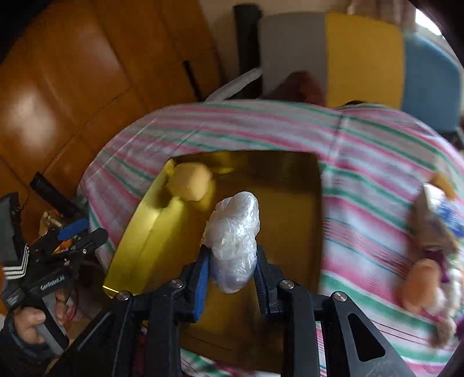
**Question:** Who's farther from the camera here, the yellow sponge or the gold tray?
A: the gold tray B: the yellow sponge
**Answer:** B

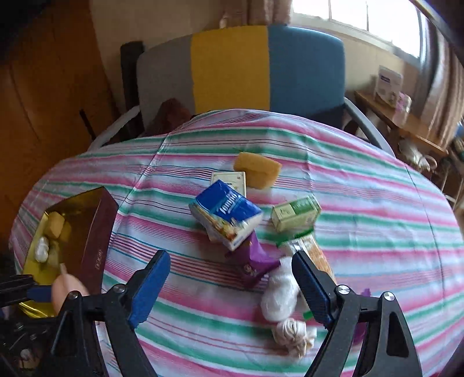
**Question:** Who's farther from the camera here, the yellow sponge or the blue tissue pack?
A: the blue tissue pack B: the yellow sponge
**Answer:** B

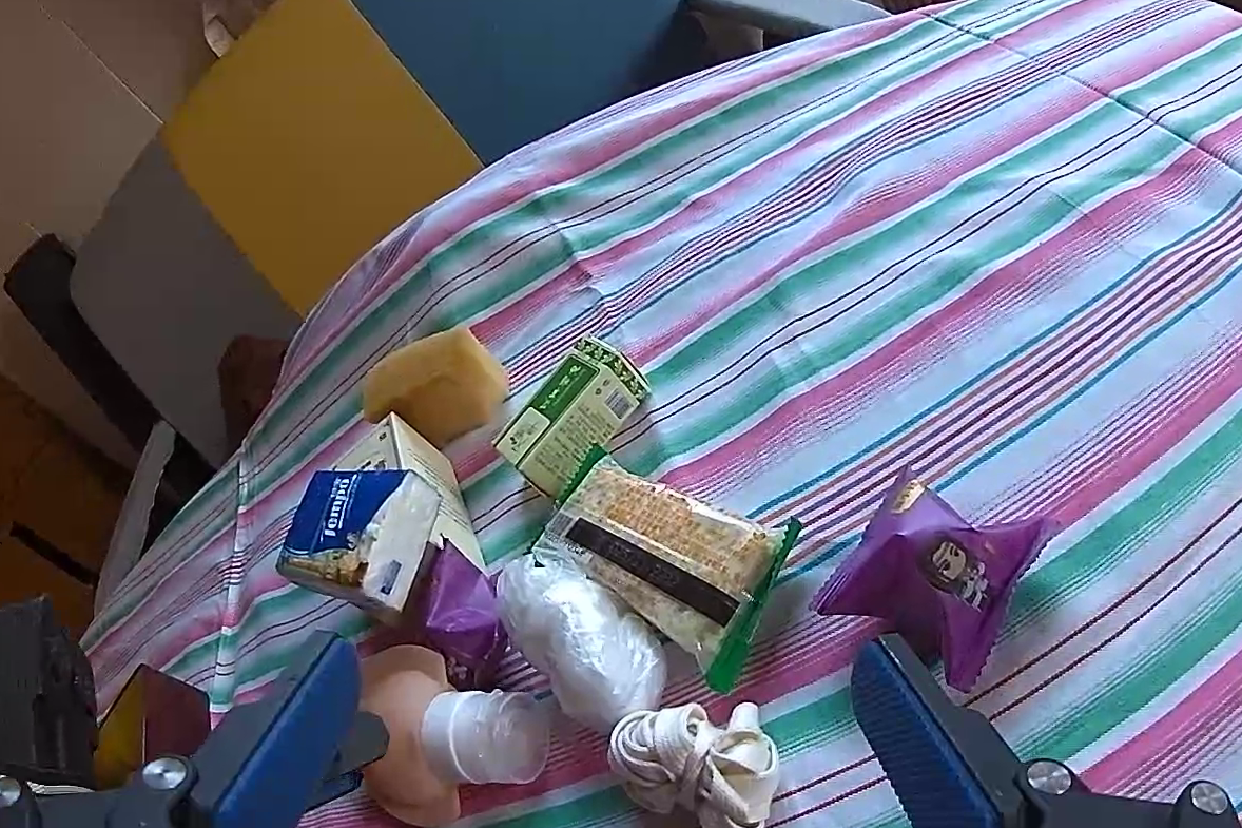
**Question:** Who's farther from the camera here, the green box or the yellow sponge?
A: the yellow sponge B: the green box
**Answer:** A

